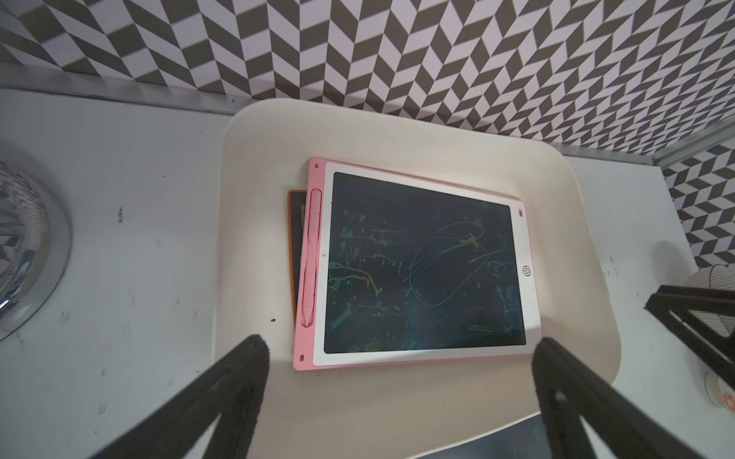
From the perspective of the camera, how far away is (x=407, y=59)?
0.277 metres

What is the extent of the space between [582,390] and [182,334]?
25.8cm

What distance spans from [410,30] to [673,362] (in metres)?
0.609

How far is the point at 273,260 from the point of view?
25.1 cm

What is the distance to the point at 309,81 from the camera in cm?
28.3

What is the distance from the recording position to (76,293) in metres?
0.197

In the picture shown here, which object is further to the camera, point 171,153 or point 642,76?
point 642,76

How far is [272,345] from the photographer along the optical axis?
23.1cm

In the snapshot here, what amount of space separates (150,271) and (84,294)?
1.66 inches

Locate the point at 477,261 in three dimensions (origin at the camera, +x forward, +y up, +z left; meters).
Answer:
(0.310, -0.031, -0.123)

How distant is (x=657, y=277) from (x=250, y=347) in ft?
2.308

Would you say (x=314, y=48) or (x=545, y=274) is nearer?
(x=314, y=48)

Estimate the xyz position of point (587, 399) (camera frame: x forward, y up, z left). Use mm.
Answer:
(69, -42, -57)

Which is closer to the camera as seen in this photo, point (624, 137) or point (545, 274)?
point (545, 274)

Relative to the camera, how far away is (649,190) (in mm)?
549

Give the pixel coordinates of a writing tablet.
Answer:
(421, 262)

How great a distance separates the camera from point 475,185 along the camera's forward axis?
1.117 feet

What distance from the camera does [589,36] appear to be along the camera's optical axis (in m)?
0.285
